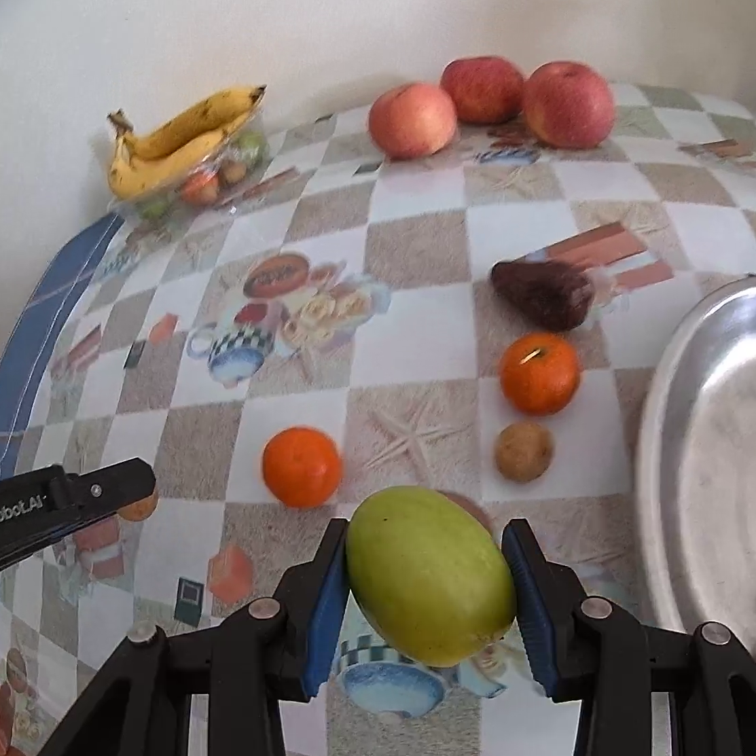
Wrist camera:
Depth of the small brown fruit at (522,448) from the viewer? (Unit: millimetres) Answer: 159 mm
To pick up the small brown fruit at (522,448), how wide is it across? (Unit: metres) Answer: 0.024 m
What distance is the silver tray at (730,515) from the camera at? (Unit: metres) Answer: 0.144 m
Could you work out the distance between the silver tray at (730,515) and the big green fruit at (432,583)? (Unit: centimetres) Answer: 14.4 cm
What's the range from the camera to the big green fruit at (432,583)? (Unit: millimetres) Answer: 88 mm
